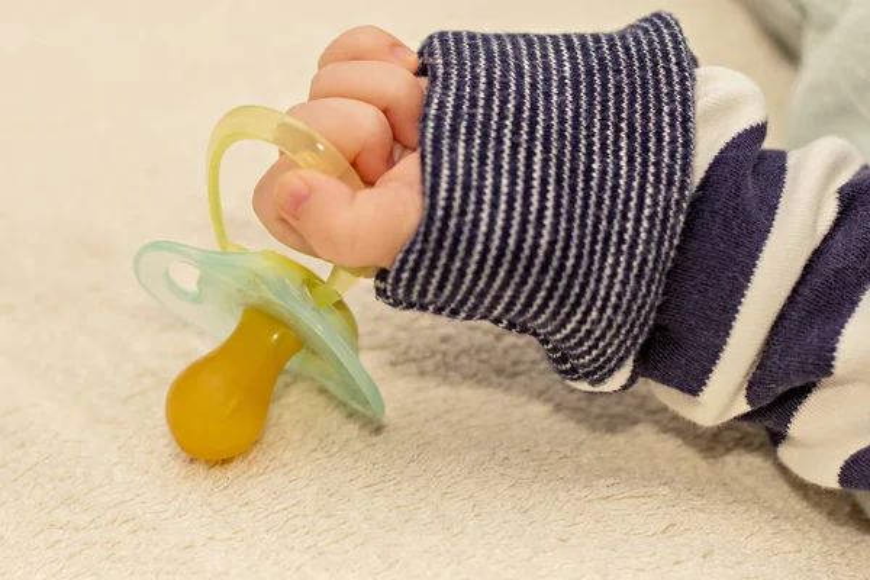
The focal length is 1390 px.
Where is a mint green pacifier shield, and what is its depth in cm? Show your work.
Location: (270, 297)
Edges: (145, 245), (383, 405)
Apparent size = √((383 − 145)² + (405 − 245)²) = 287 px
True size ≈ 4.9 cm
Depth = focal length × true size ÷ apparent size = 1390 × 4.9 ÷ 287 = 23.7 cm
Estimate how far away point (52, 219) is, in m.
0.29
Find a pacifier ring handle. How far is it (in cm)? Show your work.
Location: (296, 151)
Edges: (234, 109), (355, 282)
Apparent size = √((355 − 234)² + (282 − 109)²) = 211 px
True size ≈ 3.3 cm
Depth = focal length × true size ÷ apparent size = 1390 × 3.3 ÷ 211 = 21.7 cm
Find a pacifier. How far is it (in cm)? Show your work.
Location: (255, 309)
Edges: (244, 451), (270, 109)
Apparent size = √((270 − 244)² + (451 − 109)²) = 343 px
True size ≈ 5.9 cm
Depth = focal length × true size ÷ apparent size = 1390 × 5.9 ÷ 343 = 23.9 cm
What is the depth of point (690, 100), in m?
0.23
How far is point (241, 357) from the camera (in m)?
0.24
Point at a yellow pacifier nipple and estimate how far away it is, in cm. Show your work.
Location: (229, 389)
Edges: (186, 453), (279, 321)
Apparent size = √((279 − 186)² + (453 − 321)²) = 161 px
True size ≈ 2.8 cm
Depth = focal length × true size ÷ apparent size = 1390 × 2.8 ÷ 161 = 24.2 cm
